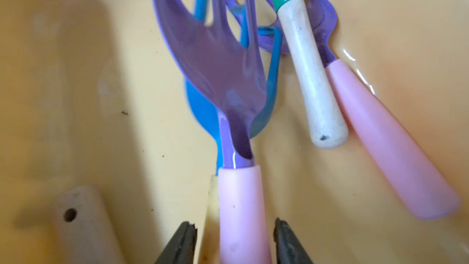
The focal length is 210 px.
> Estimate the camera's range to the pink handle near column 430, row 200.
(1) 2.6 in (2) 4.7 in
2
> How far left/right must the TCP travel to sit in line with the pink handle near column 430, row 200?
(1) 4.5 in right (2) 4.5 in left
1
